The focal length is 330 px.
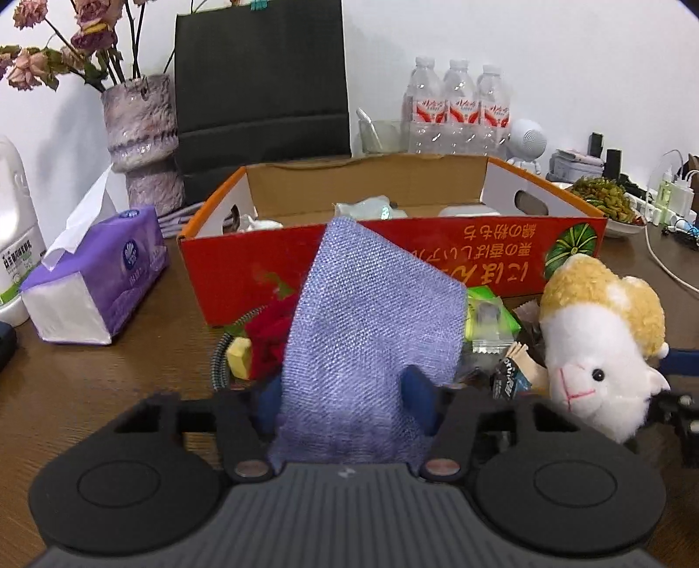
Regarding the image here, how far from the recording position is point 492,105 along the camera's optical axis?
461mm

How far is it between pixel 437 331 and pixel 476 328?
0.03 meters

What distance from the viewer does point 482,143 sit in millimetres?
509

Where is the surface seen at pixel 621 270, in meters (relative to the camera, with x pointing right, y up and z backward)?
(0.309, 0.026, -0.273)

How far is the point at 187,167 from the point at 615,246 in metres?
0.61

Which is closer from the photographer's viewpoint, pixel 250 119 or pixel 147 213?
pixel 147 213

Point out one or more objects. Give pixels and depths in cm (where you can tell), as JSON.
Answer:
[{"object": "white jug", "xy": [12, 235]}, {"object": "purple cloth pouch", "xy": [371, 332], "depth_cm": 15.3}, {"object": "yellow-and-white plush toy", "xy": [598, 332], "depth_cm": 12.2}, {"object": "black bag", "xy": [262, 88], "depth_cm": 38.4}, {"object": "red cardboard box", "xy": [437, 244], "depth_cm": 20.5}, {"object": "purple tissue box", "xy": [95, 279], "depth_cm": 18.8}]

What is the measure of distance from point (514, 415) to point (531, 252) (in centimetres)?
17.9

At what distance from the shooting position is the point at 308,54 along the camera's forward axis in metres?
0.36

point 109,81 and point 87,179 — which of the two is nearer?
point 109,81

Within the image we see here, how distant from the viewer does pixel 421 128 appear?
48.6 cm

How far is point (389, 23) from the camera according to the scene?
16.52 inches

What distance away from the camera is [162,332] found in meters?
0.22

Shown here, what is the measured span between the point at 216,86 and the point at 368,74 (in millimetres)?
261

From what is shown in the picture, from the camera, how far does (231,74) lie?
14.43 inches

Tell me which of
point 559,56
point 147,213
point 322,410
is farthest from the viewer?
point 559,56

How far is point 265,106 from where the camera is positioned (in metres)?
0.40

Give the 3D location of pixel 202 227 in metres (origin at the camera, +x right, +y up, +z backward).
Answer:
(-0.105, 0.048, -0.217)
